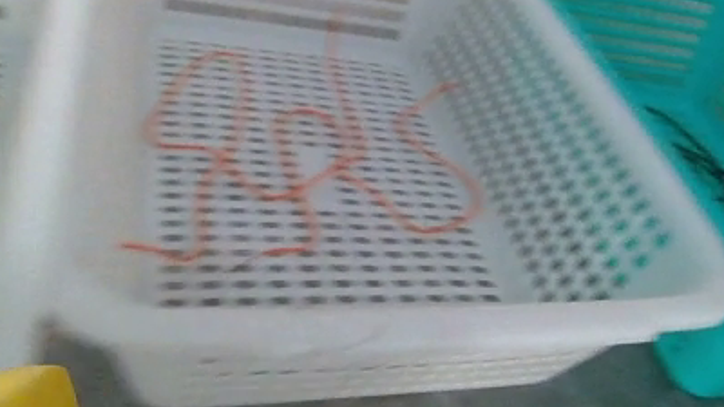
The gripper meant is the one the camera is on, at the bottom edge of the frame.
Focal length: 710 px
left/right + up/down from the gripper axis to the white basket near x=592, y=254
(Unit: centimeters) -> 8.3 cm to the right, 13.0 cm down
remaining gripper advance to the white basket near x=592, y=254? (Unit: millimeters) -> 219 mm
